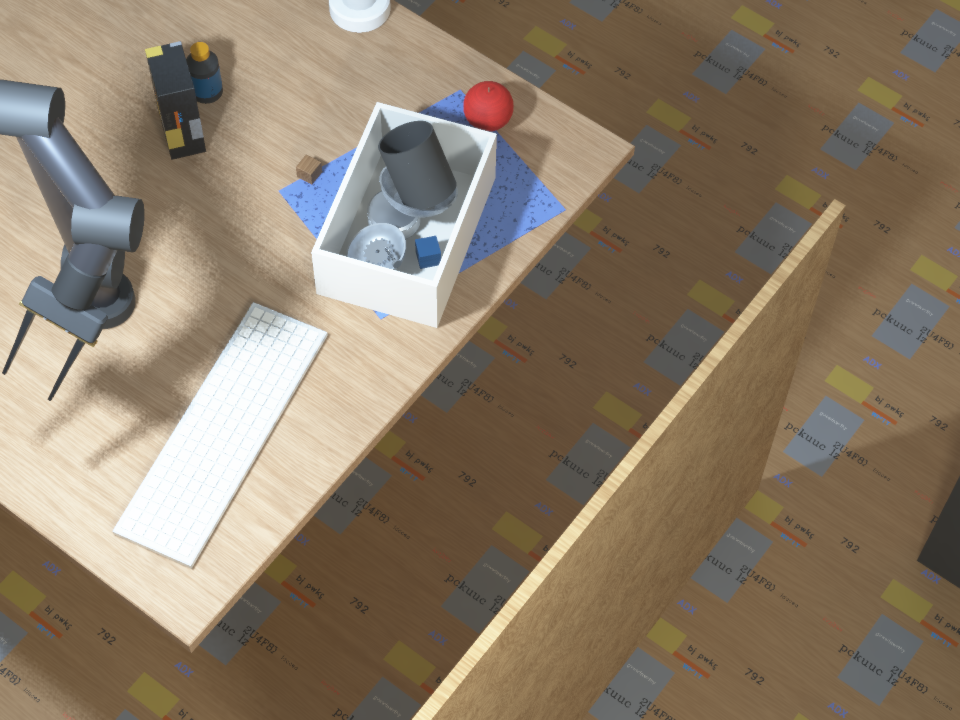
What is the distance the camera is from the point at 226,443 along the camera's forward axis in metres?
2.886

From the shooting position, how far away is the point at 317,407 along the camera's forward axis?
2935mm

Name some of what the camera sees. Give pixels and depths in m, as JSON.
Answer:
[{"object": "mug", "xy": [417, 164], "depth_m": 2.948}]

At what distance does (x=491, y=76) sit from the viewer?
325.4 centimetres

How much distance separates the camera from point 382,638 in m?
3.646

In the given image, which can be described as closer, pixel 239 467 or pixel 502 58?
pixel 239 467

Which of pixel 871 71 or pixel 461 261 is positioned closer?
pixel 461 261

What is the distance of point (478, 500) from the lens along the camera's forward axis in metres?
3.792

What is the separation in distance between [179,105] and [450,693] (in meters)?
1.069

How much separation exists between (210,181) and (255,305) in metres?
0.261

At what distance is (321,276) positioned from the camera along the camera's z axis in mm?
2983

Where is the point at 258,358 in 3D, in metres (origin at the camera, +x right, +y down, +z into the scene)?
(-0.339, -0.002, 2.957)

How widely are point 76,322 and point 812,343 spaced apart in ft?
6.047

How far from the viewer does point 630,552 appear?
10.028 ft

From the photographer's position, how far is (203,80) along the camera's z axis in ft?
10.386

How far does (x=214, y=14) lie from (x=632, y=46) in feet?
4.342

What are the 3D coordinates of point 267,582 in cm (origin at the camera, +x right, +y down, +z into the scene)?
(-40.7, 42.7, 370.0)
